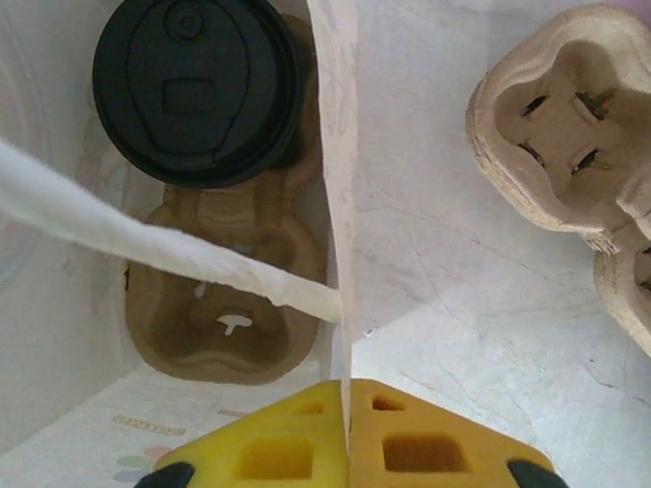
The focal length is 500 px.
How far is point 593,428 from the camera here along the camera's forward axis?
0.324 m

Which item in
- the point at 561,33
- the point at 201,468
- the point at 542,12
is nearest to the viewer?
the point at 201,468

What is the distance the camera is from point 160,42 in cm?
19.4

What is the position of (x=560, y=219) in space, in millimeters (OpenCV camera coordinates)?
(121, -13, 254)

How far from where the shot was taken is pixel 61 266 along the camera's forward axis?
0.660ft

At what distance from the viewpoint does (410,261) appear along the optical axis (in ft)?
1.078

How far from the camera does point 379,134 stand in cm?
32.7

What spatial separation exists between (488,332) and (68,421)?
24.4 cm

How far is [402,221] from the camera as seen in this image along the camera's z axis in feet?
1.077

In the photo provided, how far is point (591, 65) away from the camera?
0.892 ft

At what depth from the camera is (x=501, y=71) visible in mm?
252

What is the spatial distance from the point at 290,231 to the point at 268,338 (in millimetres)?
65

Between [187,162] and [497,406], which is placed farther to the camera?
[497,406]

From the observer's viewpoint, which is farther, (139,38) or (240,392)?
(240,392)

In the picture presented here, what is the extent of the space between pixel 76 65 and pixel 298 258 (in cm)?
13.8

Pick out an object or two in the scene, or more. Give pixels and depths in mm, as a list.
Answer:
- brown cardboard carrier (214, 296): 301 mm

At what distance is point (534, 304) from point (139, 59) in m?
0.271

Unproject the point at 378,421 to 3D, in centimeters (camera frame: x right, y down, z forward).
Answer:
(0.8, 2.6, 7.4)
